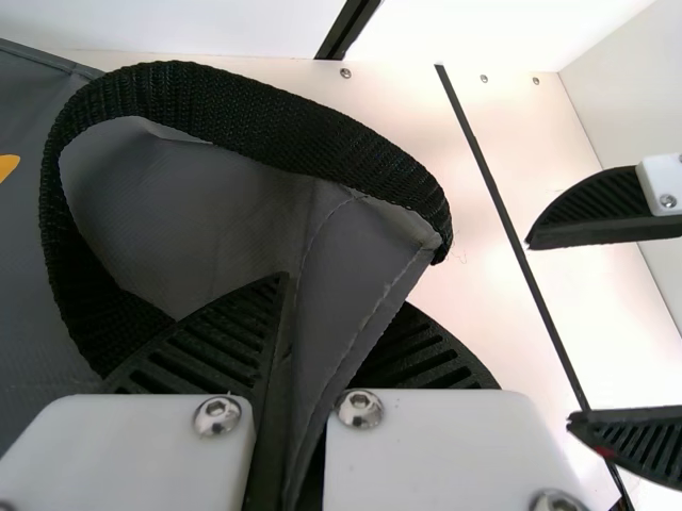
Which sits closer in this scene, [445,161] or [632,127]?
[445,161]

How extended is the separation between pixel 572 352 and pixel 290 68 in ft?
1.61

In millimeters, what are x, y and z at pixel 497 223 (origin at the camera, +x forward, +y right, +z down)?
(535, 201, -33)

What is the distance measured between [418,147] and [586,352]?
13.70 inches

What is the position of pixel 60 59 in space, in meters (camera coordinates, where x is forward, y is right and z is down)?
(0.341, -0.233, -0.158)

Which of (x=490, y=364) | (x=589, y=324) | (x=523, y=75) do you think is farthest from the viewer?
(x=523, y=75)

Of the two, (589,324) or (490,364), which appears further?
(589,324)

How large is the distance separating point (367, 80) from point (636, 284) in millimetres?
528

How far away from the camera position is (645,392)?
0.57 meters

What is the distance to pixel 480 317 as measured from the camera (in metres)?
0.47

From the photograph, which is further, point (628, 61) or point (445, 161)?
point (628, 61)

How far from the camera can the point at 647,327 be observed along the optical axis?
626mm

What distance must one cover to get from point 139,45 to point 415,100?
0.32 metres

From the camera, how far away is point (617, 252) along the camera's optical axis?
652mm

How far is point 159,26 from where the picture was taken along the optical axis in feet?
1.22

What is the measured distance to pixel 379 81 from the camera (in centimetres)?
51.8

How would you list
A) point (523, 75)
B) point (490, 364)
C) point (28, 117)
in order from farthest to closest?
1. point (523, 75)
2. point (490, 364)
3. point (28, 117)

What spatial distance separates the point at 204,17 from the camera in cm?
37.8

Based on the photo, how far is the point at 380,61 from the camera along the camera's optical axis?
1.740ft

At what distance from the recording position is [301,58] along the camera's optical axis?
473 millimetres

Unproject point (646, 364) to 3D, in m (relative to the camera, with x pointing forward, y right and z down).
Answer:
(0.596, 0.443, 0.168)

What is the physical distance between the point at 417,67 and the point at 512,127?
0.576 feet

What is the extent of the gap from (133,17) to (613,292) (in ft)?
2.27
